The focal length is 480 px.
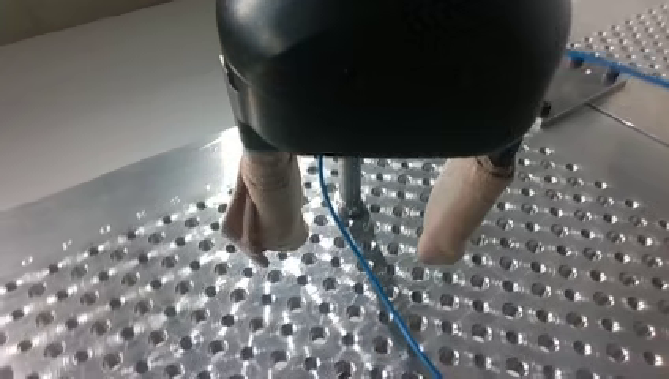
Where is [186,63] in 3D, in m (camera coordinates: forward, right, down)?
(0.406, -0.129, -0.119)

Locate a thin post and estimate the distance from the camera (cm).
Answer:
[352,193], 26.2 cm

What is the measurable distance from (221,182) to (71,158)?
10.6 centimetres

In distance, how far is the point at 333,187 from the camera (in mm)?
289

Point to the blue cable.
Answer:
(371, 277)

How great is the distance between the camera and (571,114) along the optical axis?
1.113 feet

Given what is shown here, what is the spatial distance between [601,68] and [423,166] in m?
0.19

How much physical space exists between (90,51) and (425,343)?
1.274 ft

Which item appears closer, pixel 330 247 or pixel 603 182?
pixel 330 247

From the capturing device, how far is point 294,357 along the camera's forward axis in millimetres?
208

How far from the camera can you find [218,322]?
22.2 cm

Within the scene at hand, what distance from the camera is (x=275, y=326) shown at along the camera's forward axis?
22.0cm

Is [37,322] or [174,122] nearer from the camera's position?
[37,322]

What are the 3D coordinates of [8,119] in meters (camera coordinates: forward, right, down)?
(0.348, -0.241, -0.062)

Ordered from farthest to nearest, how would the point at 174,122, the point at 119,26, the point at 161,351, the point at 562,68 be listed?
the point at 119,26
the point at 562,68
the point at 174,122
the point at 161,351

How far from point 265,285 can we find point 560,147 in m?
0.21

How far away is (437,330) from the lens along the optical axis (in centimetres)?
21.6

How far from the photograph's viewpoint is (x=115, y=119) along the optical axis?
0.35m

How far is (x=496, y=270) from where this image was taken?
241 millimetres
